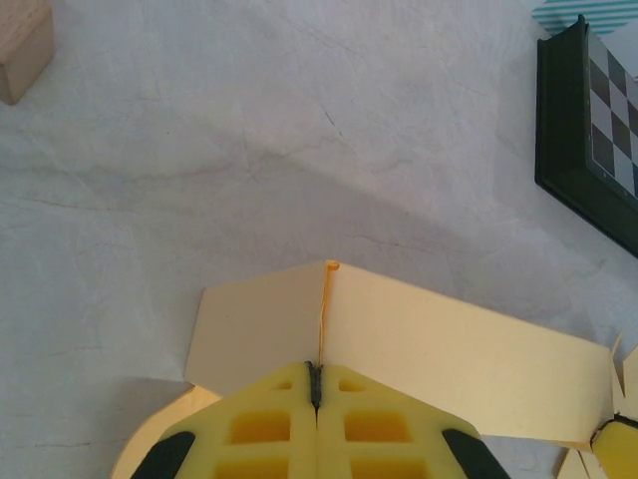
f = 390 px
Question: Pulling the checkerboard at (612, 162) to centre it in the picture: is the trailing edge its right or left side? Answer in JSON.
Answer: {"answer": "right"}

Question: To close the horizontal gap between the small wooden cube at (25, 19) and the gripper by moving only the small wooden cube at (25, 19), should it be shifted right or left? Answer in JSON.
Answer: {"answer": "right"}

